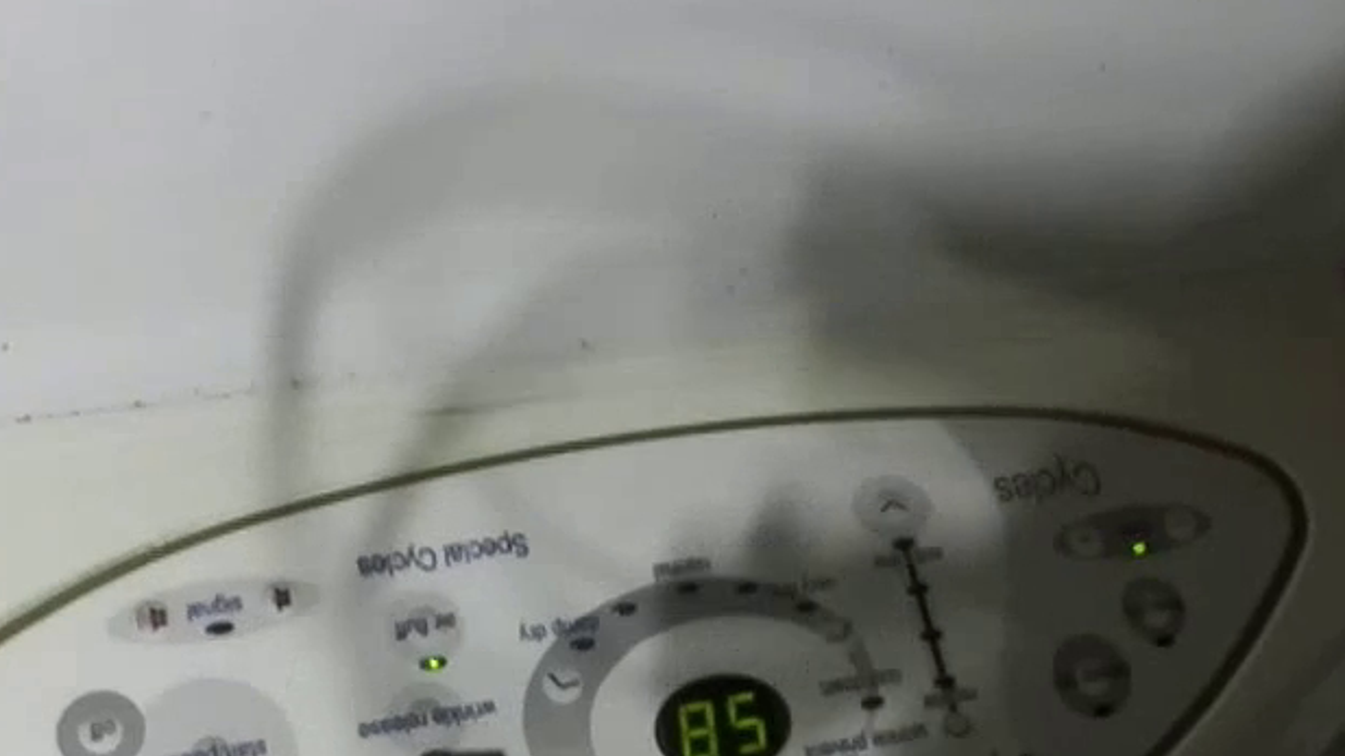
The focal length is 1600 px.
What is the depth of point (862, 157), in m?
0.399
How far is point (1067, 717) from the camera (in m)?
0.401
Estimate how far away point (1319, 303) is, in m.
0.472
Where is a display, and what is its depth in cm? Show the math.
Location: (722, 728)
Opposite edges: (660, 742), (787, 710)
Apparent size = √((787 − 660)² + (742 − 710)²) = 131 px
Actual size ≈ 3.2 cm
Distance = focal length × actual size ÷ apparent size = 1600 × 3.2 ÷ 131 = 39.1 cm
